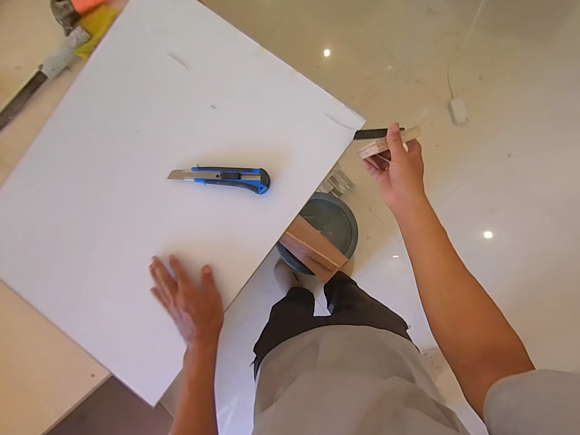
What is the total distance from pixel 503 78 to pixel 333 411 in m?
1.463

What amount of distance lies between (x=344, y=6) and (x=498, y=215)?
1403 mm

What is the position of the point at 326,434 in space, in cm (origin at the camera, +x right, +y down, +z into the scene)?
(3.7, 22.0, 26.1)

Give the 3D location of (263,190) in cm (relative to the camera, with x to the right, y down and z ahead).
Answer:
(-4.5, -4.6, 42.9)

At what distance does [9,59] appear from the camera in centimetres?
48.2

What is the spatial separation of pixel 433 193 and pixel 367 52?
31.07 inches

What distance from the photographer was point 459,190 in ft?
4.373

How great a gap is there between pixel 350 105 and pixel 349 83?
0.112 meters

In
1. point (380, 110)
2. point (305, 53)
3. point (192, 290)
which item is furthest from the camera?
point (305, 53)

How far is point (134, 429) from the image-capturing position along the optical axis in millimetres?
901

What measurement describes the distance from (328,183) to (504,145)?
0.824 m

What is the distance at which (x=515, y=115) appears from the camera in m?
1.155

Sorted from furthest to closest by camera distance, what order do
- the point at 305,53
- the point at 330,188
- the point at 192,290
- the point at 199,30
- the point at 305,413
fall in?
the point at 305,53 > the point at 330,188 > the point at 199,30 > the point at 192,290 > the point at 305,413

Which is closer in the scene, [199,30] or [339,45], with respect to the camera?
[199,30]

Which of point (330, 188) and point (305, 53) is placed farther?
point (305, 53)

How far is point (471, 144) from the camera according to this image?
1.211 meters

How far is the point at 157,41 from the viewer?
45.4 cm

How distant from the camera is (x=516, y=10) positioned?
3.761ft

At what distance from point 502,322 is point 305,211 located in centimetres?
67.0

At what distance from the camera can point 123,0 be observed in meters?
0.480

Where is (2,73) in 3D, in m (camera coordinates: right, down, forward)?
(-0.537, -0.269, 0.480)

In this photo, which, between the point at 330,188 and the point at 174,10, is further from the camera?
the point at 330,188

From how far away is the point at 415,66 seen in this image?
117.6 centimetres
